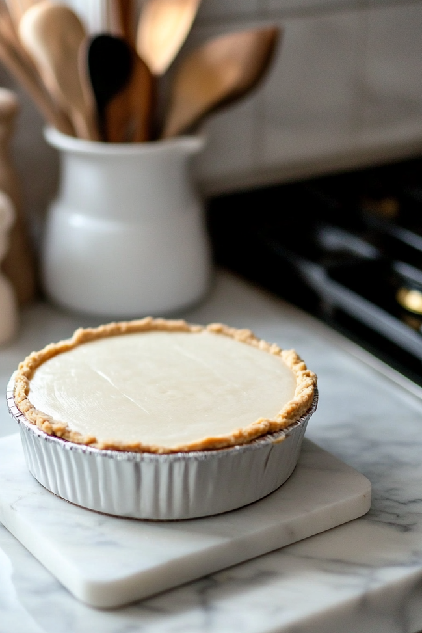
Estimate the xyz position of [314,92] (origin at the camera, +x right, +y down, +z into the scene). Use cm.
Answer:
(14, -30, 120)

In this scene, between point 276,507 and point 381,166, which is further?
point 381,166

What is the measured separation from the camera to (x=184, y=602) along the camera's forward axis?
22.1 inches

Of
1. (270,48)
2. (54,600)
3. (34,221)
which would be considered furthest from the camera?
(34,221)

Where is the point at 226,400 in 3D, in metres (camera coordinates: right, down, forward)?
(0.01, 0.06, 0.65)

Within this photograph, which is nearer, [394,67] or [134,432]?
[134,432]

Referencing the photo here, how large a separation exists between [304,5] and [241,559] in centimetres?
79

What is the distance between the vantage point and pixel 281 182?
121 cm

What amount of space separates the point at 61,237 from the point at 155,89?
0.19 meters

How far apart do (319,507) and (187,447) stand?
115 millimetres

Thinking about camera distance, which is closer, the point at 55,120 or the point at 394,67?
the point at 55,120

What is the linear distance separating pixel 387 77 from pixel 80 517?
87cm

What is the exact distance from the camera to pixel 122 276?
94 centimetres

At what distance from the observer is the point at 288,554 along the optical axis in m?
0.61

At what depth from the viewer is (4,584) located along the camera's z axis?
57cm

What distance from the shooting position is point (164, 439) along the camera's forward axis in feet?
1.95

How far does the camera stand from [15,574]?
1.91 feet

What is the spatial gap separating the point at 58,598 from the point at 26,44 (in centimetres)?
58

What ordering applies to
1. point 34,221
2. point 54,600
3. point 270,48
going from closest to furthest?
point 54,600, point 270,48, point 34,221

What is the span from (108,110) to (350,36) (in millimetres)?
428

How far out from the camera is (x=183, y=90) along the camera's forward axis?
3.17ft

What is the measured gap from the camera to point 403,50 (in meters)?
1.25

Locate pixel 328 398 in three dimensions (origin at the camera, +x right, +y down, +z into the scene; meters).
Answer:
(0.11, 0.08, 0.82)
